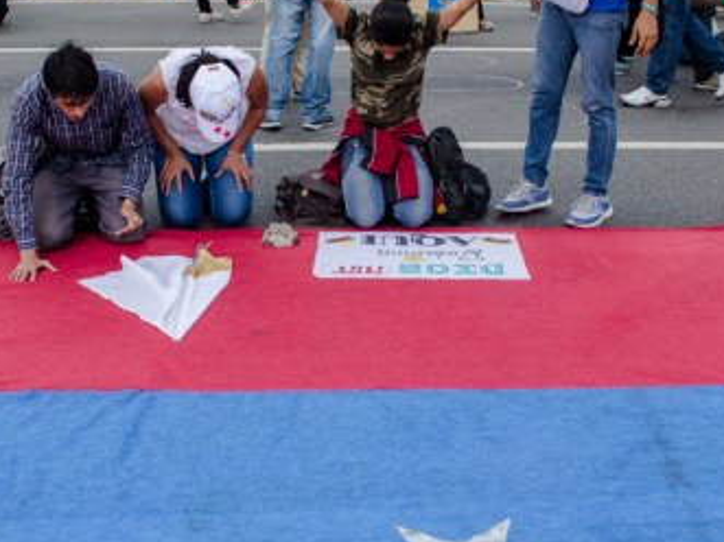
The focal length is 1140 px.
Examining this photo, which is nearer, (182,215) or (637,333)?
(637,333)

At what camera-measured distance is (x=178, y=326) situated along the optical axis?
4.60 meters

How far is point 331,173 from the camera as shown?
580 centimetres

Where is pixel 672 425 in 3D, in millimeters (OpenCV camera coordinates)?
(1042, 517, 3835)

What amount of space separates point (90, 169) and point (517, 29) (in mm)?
6801

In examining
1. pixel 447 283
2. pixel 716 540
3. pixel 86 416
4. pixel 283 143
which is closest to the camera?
pixel 716 540

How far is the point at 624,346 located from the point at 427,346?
30.0 inches

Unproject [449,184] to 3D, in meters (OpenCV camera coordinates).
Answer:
(0.43, -0.43, 5.64)

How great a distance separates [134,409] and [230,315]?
834 millimetres

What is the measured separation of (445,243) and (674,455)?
6.48 ft

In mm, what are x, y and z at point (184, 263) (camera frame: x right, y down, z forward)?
(-804, -35, 5184)

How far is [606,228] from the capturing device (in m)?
5.67

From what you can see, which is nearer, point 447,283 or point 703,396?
point 703,396

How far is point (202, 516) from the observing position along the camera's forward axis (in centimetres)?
333

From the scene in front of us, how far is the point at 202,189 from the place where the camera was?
18.7 feet

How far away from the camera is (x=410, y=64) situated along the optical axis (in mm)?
5554

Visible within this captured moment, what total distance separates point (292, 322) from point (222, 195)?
1.23 meters

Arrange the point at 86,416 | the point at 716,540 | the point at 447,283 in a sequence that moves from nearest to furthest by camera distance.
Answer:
the point at 716,540 → the point at 86,416 → the point at 447,283

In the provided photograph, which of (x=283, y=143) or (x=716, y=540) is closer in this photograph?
(x=716, y=540)

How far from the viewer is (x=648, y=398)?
13.1 feet

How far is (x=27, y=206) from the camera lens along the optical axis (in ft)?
16.3

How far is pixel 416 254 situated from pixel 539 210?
3.23 feet

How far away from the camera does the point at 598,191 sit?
18.7 feet
